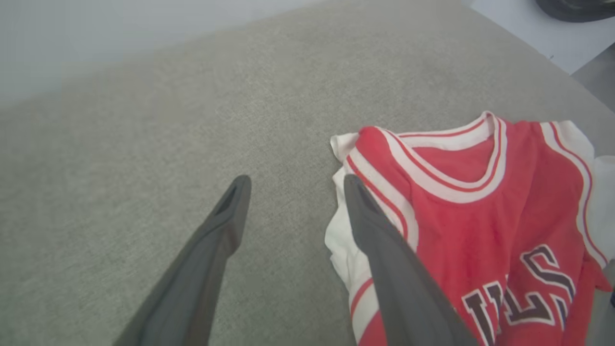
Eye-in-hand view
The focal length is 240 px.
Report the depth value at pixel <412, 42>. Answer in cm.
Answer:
31.6 centimetres
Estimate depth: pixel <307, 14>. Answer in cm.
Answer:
33.7 centimetres
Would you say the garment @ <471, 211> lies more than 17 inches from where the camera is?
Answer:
nope
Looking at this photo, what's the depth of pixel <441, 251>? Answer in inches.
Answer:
6.4 inches
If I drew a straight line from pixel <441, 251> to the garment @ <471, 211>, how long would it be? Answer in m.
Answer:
0.049 metres
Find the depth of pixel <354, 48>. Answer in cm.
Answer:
29.2 centimetres
